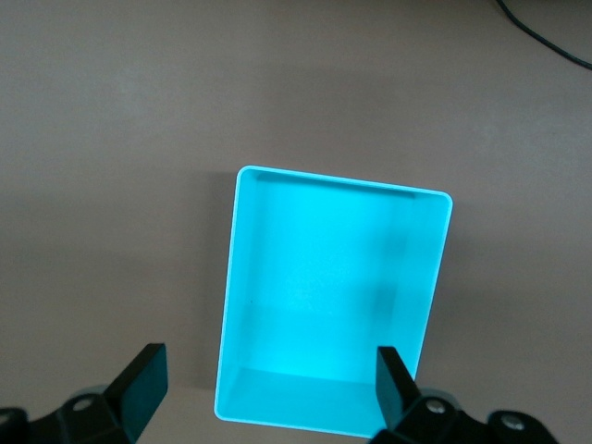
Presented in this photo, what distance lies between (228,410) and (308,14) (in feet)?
1.65

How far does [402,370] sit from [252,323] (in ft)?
1.35

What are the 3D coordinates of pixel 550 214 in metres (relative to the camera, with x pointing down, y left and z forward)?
(-0.013, -0.345, 0.485)

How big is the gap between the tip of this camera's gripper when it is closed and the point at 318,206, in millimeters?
335

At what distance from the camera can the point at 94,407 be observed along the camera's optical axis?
0.10m

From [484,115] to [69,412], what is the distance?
1.697 ft

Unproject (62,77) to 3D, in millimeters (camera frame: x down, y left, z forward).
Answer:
(-193, 311, 467)

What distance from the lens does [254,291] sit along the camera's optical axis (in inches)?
19.88

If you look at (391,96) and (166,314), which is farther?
(166,314)

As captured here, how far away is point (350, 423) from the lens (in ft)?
1.45

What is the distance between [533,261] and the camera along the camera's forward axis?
49.5cm

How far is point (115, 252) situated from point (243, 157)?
0.23 metres

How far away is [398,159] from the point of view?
0.48 metres

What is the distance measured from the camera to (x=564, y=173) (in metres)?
0.48

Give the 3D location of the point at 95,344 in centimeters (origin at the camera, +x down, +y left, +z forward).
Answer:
(18.0, 30.1, 52.8)

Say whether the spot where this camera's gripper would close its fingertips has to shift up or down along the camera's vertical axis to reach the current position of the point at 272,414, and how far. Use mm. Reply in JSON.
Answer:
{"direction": "down", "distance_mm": 176}

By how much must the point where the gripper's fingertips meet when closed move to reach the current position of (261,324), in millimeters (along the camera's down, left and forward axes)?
(85, 42, 349)

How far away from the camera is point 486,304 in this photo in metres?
0.51

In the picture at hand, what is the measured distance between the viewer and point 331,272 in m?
0.50

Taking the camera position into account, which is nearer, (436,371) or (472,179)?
(472,179)

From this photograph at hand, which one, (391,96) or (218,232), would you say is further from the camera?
(218,232)

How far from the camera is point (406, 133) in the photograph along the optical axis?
0.47 meters

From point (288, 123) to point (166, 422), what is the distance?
483 millimetres

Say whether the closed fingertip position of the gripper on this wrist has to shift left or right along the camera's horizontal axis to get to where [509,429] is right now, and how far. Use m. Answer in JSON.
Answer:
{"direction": "right", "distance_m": 0.066}

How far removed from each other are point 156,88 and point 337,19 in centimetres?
24.9
